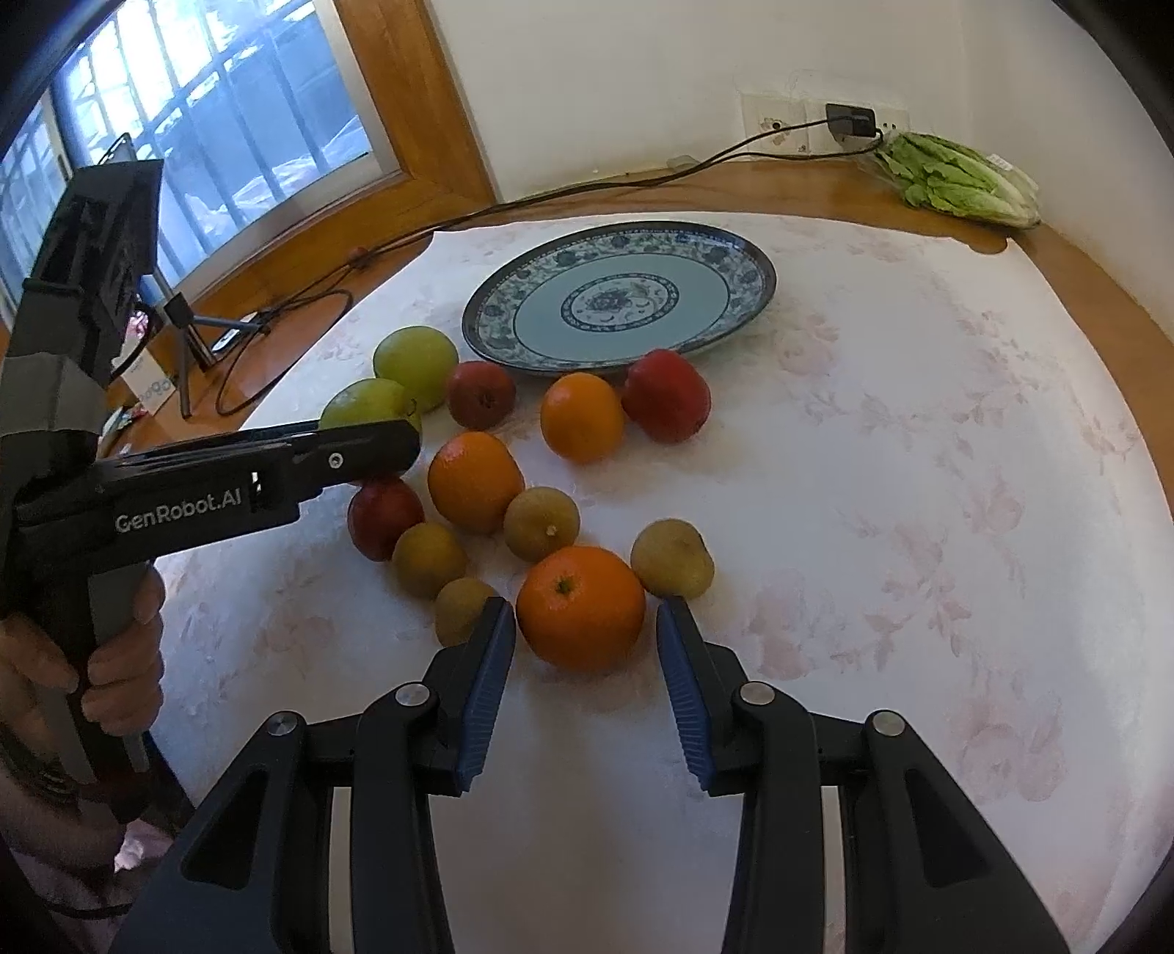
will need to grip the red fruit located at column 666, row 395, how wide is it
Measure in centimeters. 3.4cm.
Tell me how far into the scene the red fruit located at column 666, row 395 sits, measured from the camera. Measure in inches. 6.2in.
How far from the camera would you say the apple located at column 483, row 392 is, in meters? 0.188m.
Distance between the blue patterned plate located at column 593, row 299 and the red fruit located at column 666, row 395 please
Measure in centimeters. 12.2cm.
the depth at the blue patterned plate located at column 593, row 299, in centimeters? 24.7cm.
